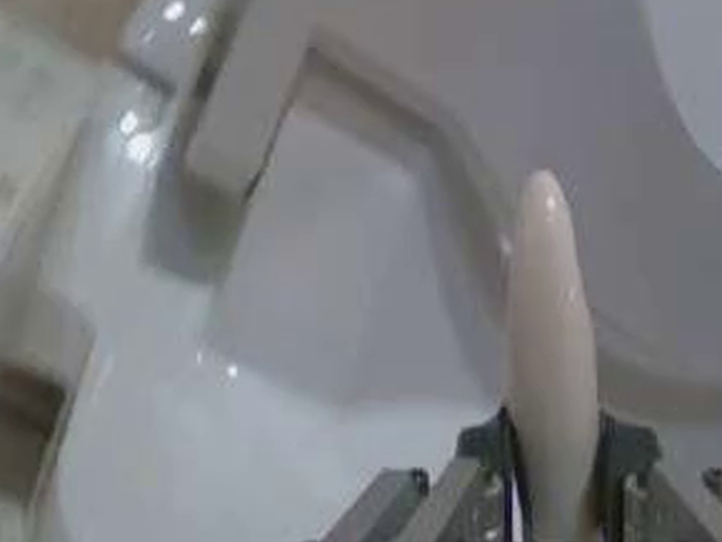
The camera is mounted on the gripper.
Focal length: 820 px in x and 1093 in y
**Question:** Is the handle at (545, 313) located more distant from the camera compared to the spot at (103, 158)?
**Answer:** no

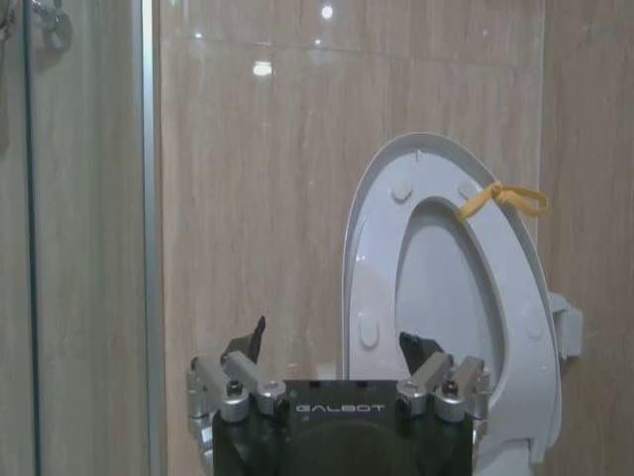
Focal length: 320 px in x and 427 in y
**Question:** Is the spot at (138, 56) located more distant from the camera compared to the lid at (375, 249)?
**Answer:** yes

